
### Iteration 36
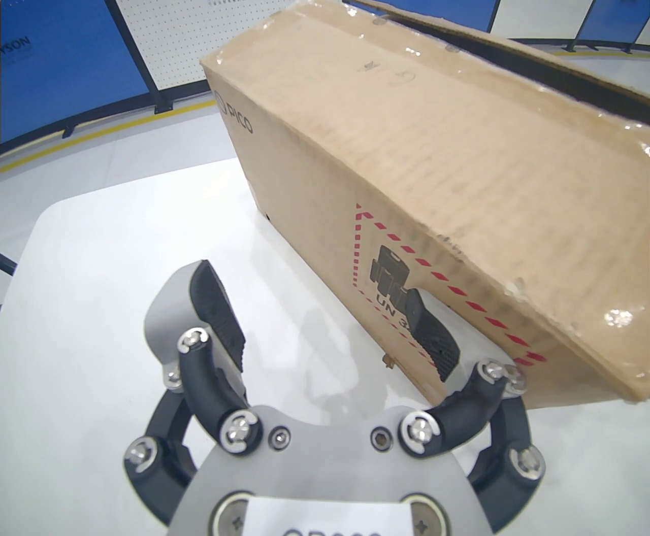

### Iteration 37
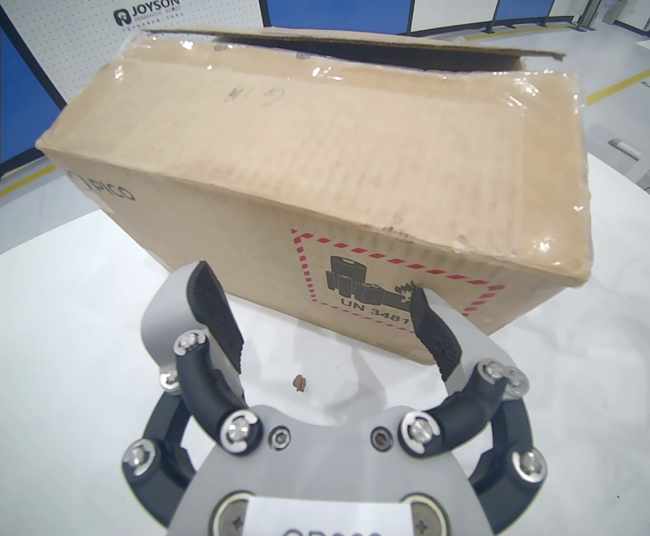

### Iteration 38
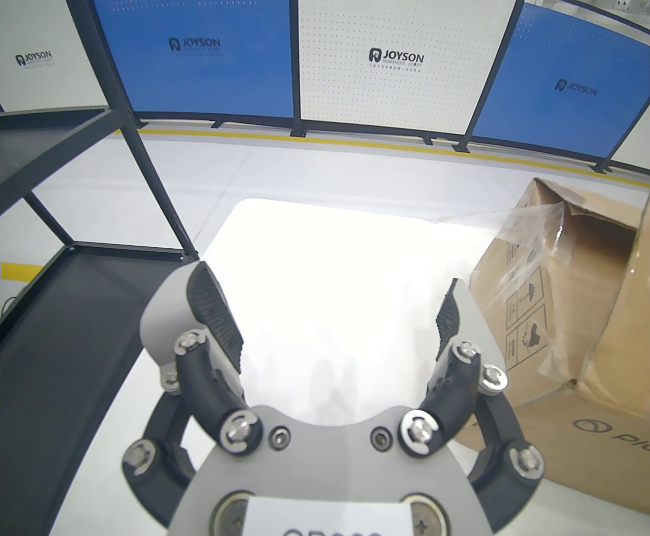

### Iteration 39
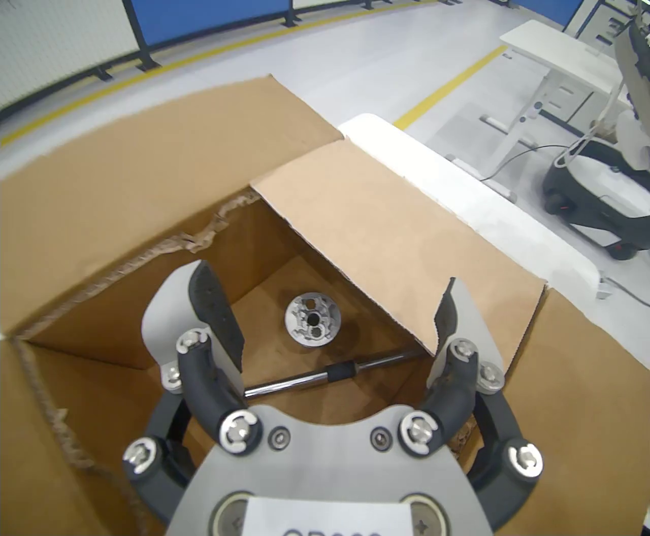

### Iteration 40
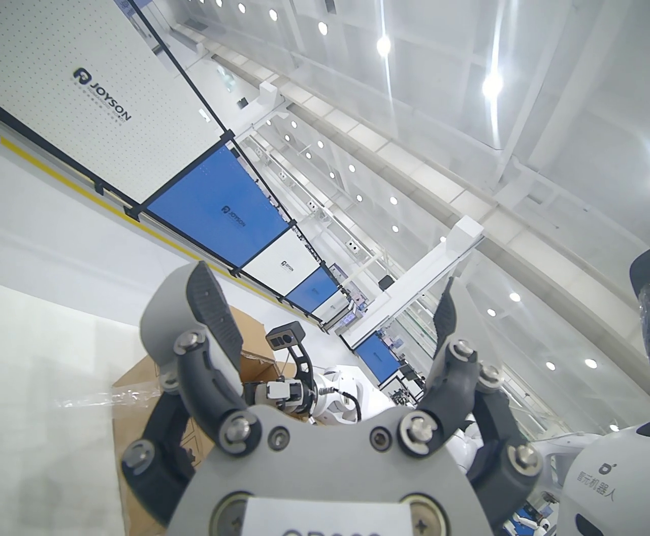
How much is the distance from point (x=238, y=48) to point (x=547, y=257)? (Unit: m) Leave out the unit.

14.582

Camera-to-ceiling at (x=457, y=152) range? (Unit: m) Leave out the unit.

8.382

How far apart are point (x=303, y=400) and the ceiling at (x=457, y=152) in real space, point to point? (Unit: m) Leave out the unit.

10.114

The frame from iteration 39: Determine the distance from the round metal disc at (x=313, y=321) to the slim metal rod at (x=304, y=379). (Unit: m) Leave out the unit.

0.065

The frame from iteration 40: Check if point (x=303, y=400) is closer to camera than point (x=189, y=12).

yes

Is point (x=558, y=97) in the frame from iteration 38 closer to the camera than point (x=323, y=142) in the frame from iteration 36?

no

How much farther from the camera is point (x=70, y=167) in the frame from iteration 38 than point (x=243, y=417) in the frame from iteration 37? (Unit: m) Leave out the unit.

1.497

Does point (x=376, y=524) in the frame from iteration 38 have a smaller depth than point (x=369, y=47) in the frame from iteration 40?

yes

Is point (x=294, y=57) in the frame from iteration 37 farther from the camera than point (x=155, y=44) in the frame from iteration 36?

no

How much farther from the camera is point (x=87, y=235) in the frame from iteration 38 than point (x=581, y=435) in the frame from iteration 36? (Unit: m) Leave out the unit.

0.993

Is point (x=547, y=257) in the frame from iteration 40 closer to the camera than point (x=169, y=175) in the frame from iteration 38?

no

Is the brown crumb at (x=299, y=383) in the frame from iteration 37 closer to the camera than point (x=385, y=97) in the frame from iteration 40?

yes

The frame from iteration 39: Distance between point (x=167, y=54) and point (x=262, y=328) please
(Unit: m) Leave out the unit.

2.549

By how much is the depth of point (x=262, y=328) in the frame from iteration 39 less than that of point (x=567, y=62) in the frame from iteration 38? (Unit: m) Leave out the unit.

1.307

